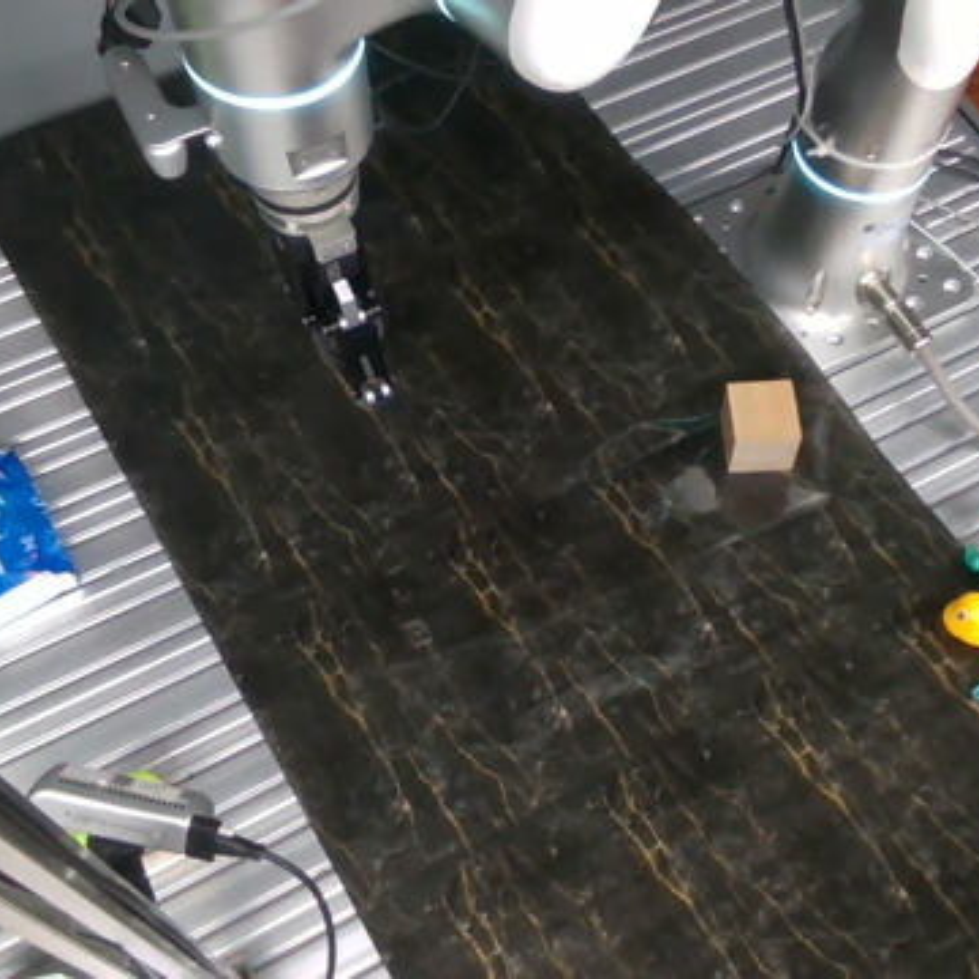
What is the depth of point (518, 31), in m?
0.62
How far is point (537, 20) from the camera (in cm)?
61.4
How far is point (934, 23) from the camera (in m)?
0.89
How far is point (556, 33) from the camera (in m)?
0.62
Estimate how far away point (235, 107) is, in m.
0.70
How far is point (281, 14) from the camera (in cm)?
63.1
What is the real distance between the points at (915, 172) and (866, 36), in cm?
14.9
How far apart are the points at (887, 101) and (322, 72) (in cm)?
50.3
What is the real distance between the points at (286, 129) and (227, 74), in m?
0.05
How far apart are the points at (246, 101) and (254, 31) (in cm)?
6.5
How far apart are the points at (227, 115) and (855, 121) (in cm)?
53.8
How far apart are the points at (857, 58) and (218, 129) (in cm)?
51.8
